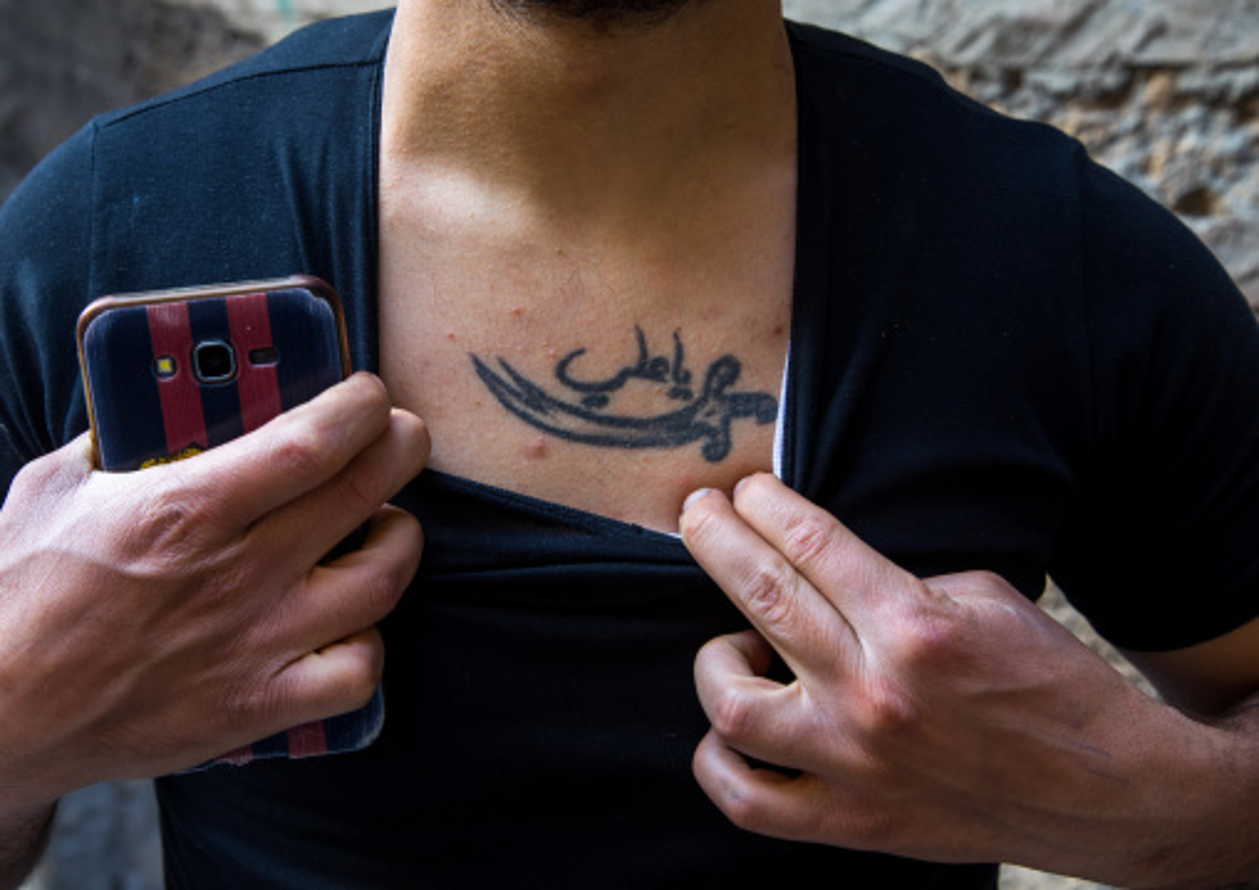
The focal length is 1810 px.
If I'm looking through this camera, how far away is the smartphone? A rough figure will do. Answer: about 54 centimeters
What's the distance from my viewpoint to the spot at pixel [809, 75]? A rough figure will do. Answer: about 62 centimeters
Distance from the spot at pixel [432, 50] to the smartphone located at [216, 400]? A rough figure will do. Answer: about 14 centimeters
